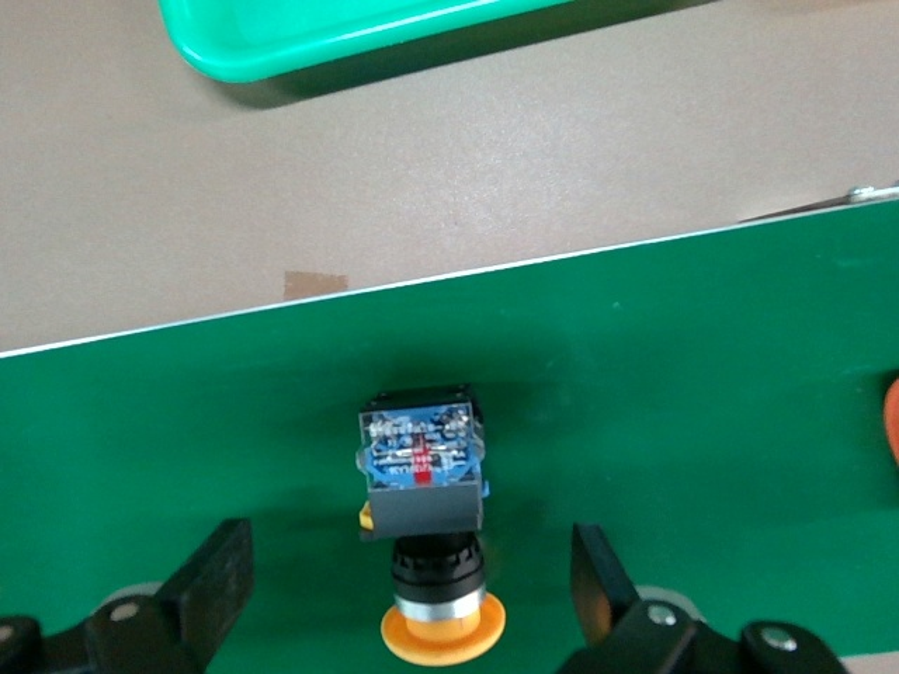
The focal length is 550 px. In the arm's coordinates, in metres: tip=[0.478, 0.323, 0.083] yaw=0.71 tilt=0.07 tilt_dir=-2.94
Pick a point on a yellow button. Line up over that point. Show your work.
Yellow button: at (424, 492)
Spot straight below the gripper: (417, 537)
Gap right in the picture ≈ 0.004 m
Gap up in the picture ≈ 0.019 m
Picture right, in the arm's axes = (cos(yaw), sin(yaw)) = (cos(0.71), sin(0.71)) = (0.758, 0.652)
Picture up, in the arm's axes = (-sin(yaw), cos(yaw)) = (-0.652, 0.758)
Move = gap right × picture right + gap up × picture up = 0.004 × (0.758, 0.652) + 0.019 × (-0.652, 0.758) = (-0.009, 0.017) m
Target = tip + move = (0.478, 0.323) + (-0.009, 0.017) = (0.469, 0.340) m
Length of the move = √((-0.009)² + 0.017²) = 0.019 m
Lined up to begin with (within 0.02 m)? 0.019 < 0.02, so yes
